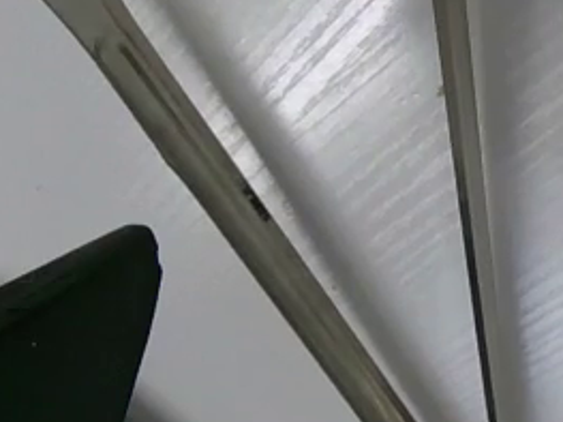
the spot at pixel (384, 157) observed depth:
228 mm
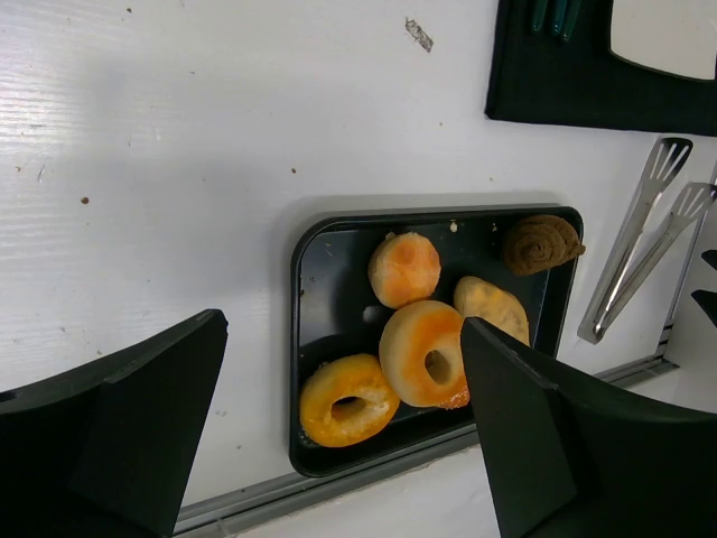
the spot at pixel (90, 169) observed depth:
259 mm
